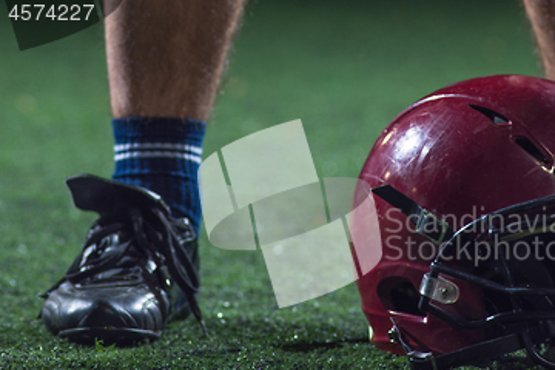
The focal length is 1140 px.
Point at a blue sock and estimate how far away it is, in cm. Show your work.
Pixel: (162, 159)
Opposite edges: (130, 117), (199, 225)
Size in pixels = sqrt((199 - 130)^2 + (225 - 117)^2) = 128 px
Real size ≈ 13.5 cm
Depth = focal length * real size / size in pixels = 1140 * 13.5 / 128 = 120.2 cm
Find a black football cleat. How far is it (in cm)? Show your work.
Pixel: (124, 269)
Opposite edges: (102, 339), (148, 191)
Size in pixels = sqrt((148 - 102)^2 + (339 - 191)^2) = 155 px
Real size ≈ 15.3 cm
Depth = focal length * real size / size in pixels = 1140 * 15.3 / 155 = 112.5 cm
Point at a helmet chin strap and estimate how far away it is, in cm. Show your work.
Pixel: (457, 355)
Opposite edges: (392, 341), (531, 341)
Size in pixels = 531 - 392 = 139 px
Real size ≈ 11.6 cm
Depth = focal length * real size / size in pixels = 1140 * 11.6 / 139 = 95.1 cm
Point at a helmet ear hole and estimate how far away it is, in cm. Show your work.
Pixel: (400, 295)
Opposite edges: (380, 282), (424, 313)
Size in pixels = sqrt((424 - 380)^2 + (313 - 282)^2) = 54 px
Real size ≈ 5.0 cm
Depth = focal length * real size / size in pixels = 1140 * 5.0 / 54 = 105.6 cm
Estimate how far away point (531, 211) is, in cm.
93.6
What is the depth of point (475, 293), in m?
0.967
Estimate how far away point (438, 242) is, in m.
0.964
